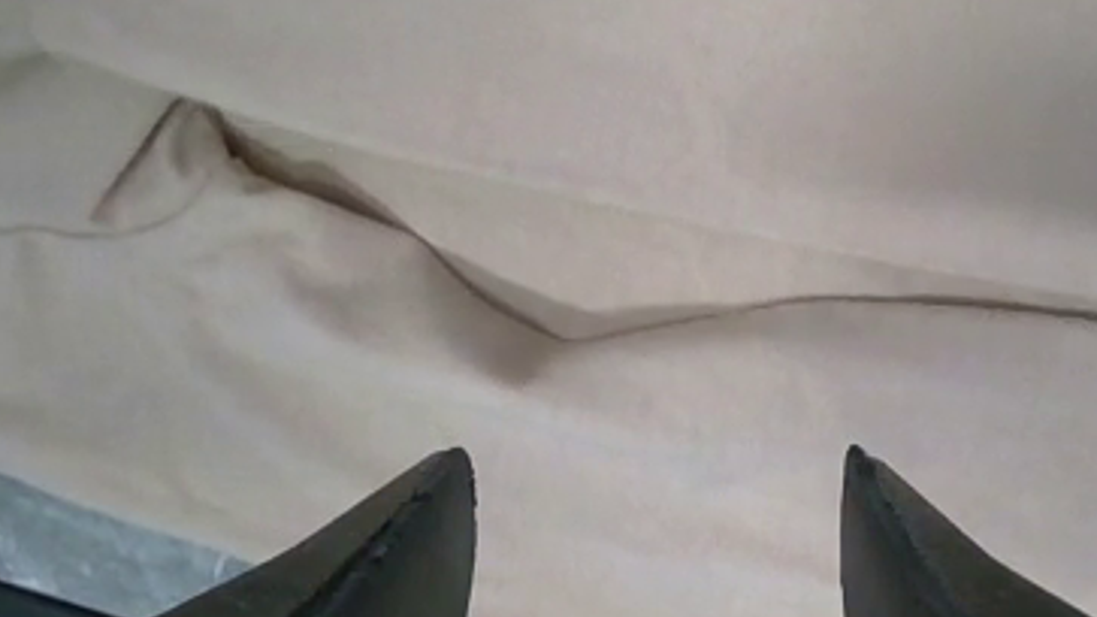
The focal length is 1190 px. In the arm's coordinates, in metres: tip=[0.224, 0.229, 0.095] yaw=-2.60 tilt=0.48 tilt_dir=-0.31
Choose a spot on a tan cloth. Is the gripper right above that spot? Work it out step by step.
Tan cloth: pixel (1050, 68)
Spot straight below the gripper: (818, 223)
Error right in the picture: about 0.036 m
Error up in the picture: about 0.033 m
Picture right, in the arm's axes = (cos(yaw), sin(yaw)) = (cos(-2.60), sin(-2.60)) = (-0.857, -0.516)
Picture up, in the arm's axes = (-sin(yaw), cos(yaw)) = (0.516, -0.857)
Move = error right * picture right + error up * picture up = 0.036 * (-0.857, -0.516) + 0.033 * (0.516, -0.857) = (-0.014, -0.047) m
Target = tip + move = (0.224, 0.229) + (-0.014, -0.047) = (0.210, 0.182) m
Distance to move = sqrt((-0.014)^2 + (-0.047)^2) = 0.049 m
Lined up (within 0.02 m)? 0.049 >= 0.02, so no
